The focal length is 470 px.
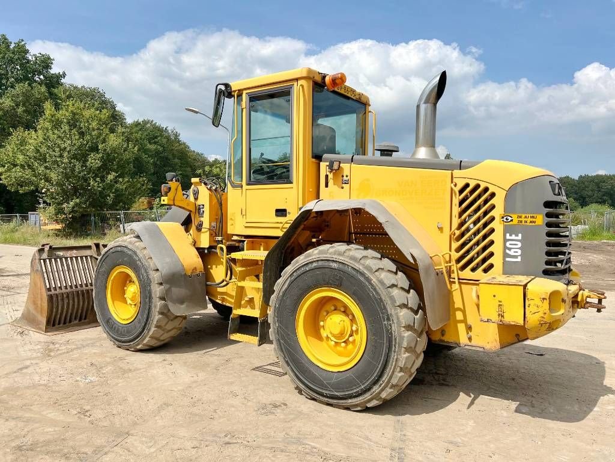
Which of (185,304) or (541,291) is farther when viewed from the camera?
(185,304)

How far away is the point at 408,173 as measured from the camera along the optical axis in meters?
4.18

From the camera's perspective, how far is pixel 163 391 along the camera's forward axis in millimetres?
4234

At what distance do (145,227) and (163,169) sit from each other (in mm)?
55441

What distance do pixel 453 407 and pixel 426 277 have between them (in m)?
1.25

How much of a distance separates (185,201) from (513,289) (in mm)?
3902

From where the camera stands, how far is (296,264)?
13.6 feet

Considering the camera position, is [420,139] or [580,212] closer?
[420,139]

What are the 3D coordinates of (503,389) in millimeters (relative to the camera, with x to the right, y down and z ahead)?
(1862, 1503, 4434)

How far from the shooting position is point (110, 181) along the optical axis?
2211cm

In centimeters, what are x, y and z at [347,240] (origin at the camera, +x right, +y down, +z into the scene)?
(40, 9, 473)

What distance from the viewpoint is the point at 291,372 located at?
4125mm

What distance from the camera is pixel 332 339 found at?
4051 mm

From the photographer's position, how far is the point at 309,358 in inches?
159

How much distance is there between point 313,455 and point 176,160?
199 ft

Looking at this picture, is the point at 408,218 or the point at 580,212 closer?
the point at 408,218

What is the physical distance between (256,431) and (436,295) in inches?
66.8

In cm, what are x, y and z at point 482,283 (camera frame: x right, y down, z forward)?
(132, 40, 352)

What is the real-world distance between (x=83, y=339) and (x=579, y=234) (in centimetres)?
2647

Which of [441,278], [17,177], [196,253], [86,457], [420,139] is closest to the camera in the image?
[86,457]

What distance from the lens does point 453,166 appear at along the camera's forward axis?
4.01m

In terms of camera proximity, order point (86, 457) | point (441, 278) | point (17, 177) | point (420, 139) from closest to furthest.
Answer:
point (86, 457)
point (441, 278)
point (420, 139)
point (17, 177)

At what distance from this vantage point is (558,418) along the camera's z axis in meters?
3.76
